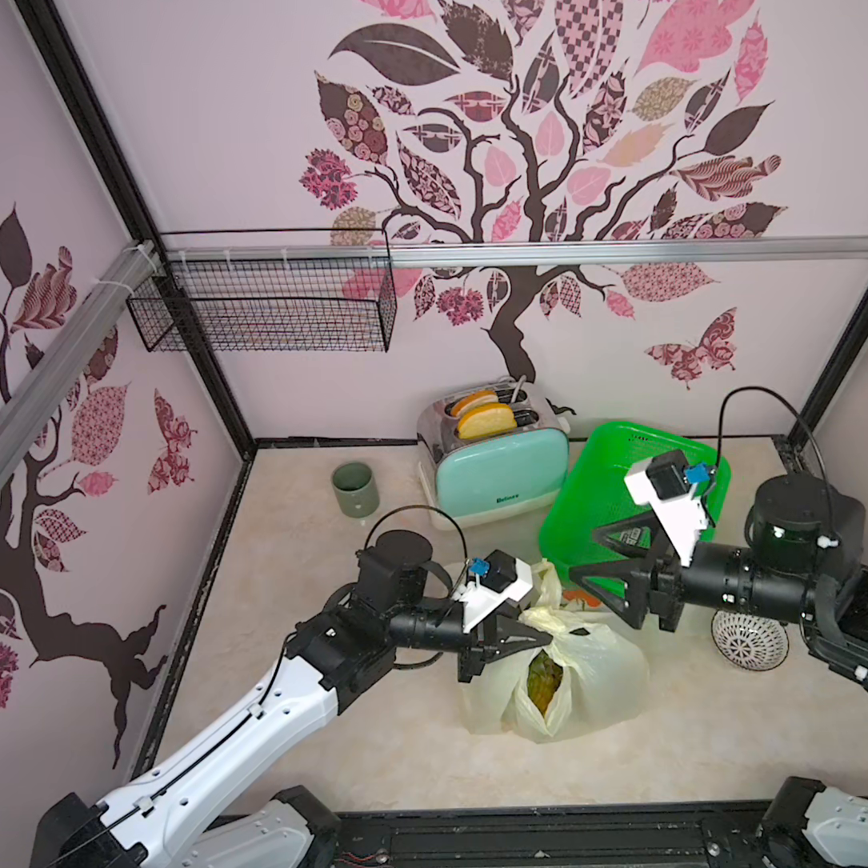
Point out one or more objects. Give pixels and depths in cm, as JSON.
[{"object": "cream plastic bag orange print", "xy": [604, 673], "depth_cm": 65.5}, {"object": "black base rail", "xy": [486, 855], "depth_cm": 76.3}, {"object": "green ceramic cup", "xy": [354, 486], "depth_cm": 106.3}, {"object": "mint green toaster", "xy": [466, 482], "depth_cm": 97.7}]
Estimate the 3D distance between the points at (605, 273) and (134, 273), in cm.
73.0
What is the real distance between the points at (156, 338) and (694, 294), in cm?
88.7
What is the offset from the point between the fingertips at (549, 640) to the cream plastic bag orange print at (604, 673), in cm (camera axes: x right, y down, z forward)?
6.2, 3.7, 0.0
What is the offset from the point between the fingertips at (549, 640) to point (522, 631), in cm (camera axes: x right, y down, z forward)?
-3.2, -1.7, -2.8
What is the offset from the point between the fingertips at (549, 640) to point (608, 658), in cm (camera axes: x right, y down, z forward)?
6.6, 1.9, -0.2
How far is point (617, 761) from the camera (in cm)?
84.1
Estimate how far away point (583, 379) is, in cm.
118.0
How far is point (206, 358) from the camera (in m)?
1.06
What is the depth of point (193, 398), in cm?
109.6
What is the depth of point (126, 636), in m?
0.89
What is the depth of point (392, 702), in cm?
90.4
